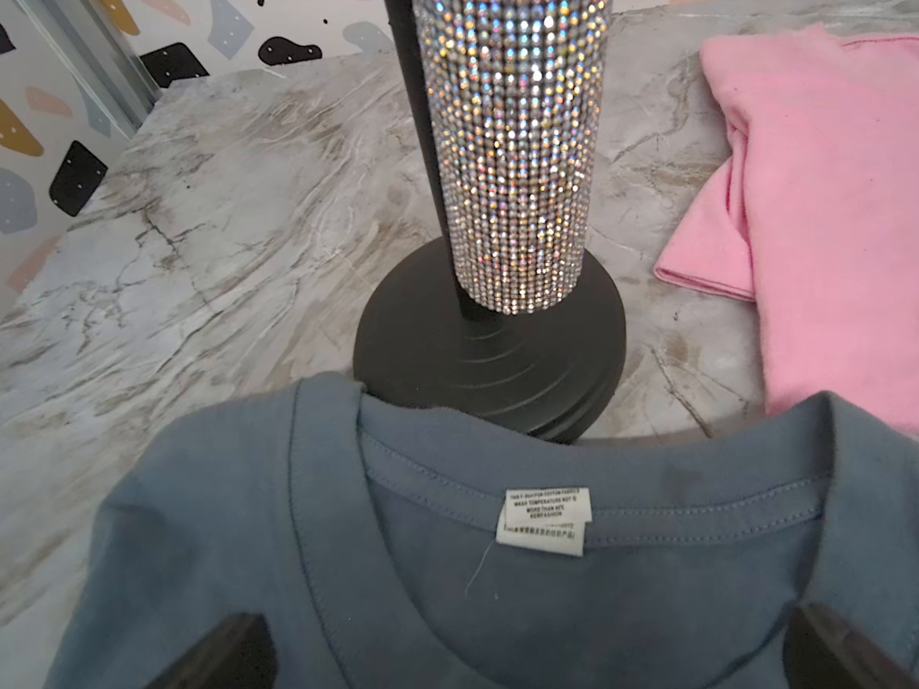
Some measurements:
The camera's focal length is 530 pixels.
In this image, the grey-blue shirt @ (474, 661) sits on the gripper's left.
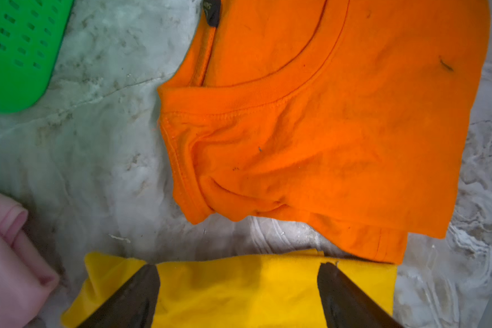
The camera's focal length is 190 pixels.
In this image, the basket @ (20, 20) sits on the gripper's left.
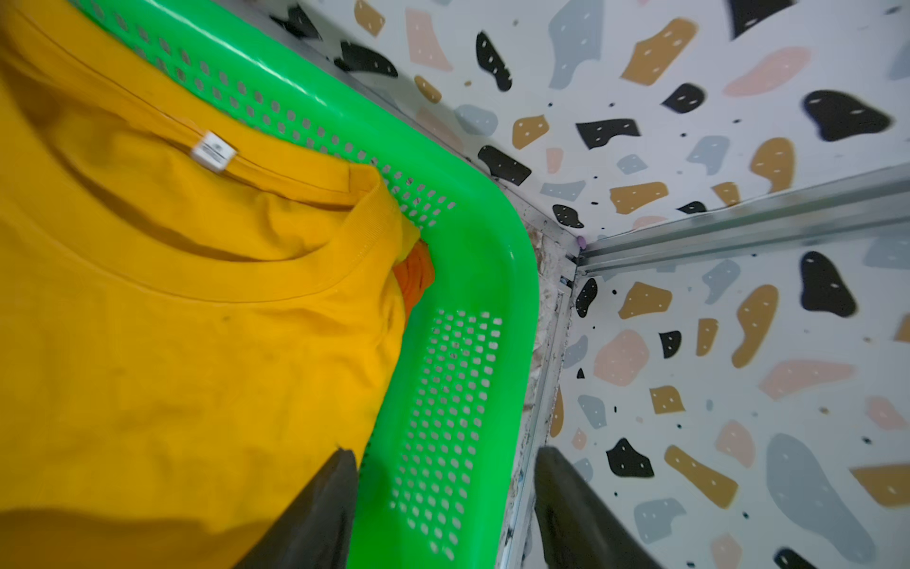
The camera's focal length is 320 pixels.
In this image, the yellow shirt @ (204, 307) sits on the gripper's left.
